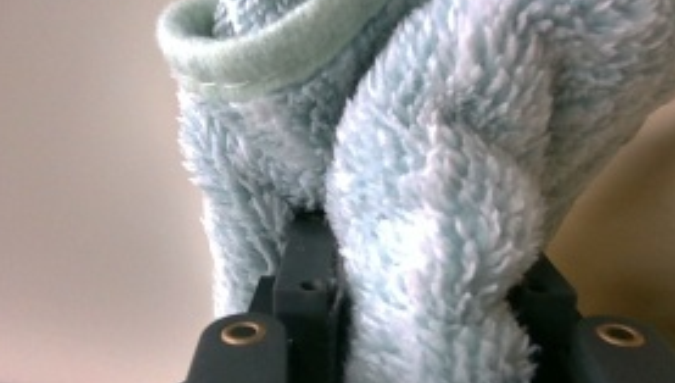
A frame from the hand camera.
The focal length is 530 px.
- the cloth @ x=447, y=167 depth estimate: 67 mm
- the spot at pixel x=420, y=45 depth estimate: 69 mm
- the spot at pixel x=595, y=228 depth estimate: 133 mm
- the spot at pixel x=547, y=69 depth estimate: 69 mm
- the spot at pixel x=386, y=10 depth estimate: 78 mm
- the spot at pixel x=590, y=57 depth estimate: 69 mm
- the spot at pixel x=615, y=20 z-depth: 66 mm
